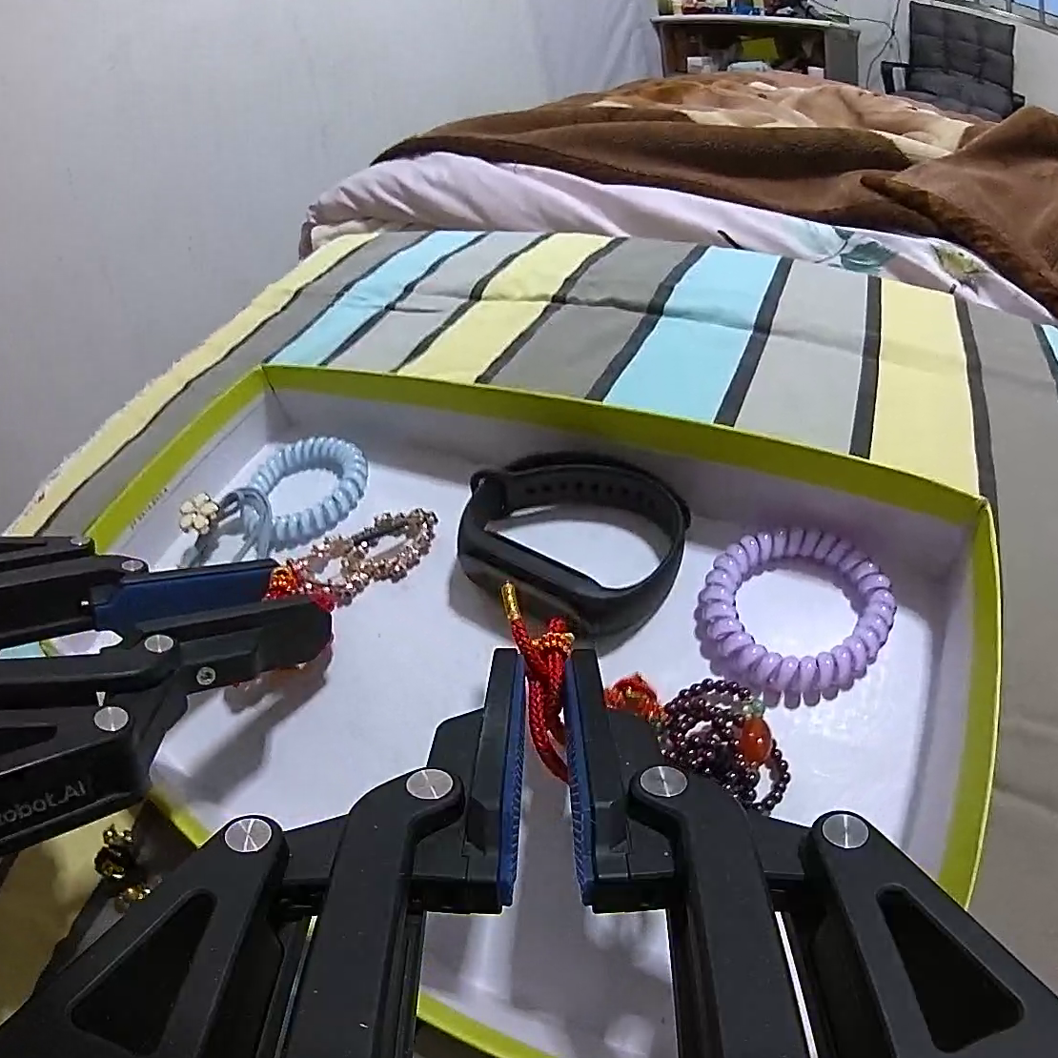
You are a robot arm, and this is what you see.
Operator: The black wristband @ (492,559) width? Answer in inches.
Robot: Close to 2.5 inches.
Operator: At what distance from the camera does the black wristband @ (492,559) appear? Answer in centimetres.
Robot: About 15.5 centimetres from the camera.
